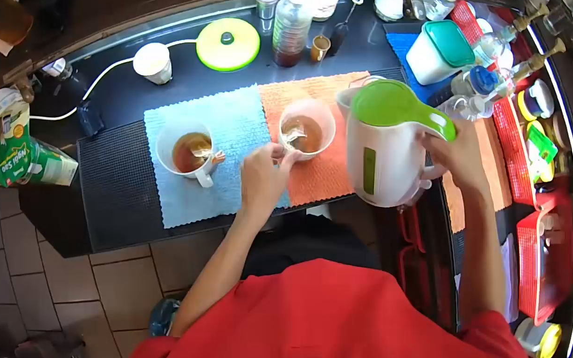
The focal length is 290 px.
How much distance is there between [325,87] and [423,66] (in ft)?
0.926

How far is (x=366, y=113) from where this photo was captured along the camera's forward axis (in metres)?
0.379

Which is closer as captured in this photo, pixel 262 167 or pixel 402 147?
pixel 402 147

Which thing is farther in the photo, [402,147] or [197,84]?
[197,84]

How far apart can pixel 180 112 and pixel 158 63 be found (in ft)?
0.427

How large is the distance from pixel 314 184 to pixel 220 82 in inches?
13.12

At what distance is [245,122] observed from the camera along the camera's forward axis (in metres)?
0.643

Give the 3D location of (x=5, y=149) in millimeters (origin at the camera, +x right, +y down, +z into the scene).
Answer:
(-509, -56, 329)

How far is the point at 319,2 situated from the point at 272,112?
313 millimetres

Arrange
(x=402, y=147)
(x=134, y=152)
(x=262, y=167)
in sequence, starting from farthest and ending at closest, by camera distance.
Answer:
(x=134, y=152) > (x=262, y=167) > (x=402, y=147)

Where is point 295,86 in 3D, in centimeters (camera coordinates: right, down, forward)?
(2.4, -22.2, 66.5)

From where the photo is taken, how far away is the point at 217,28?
0.648 m

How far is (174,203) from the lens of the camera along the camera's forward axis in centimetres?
60.5

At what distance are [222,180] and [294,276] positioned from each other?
1.037ft

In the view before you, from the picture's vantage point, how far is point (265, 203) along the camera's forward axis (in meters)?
0.444

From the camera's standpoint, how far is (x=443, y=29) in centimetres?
57.7

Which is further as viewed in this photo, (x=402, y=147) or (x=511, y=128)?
(x=511, y=128)

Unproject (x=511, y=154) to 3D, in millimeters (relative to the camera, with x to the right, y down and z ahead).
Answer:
(706, -76, 686)

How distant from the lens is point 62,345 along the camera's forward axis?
1235 mm

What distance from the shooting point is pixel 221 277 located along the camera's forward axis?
1.313 ft

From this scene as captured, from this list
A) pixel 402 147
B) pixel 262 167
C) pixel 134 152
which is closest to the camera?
pixel 402 147

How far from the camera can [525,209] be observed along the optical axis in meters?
0.720

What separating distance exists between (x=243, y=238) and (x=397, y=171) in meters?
0.262
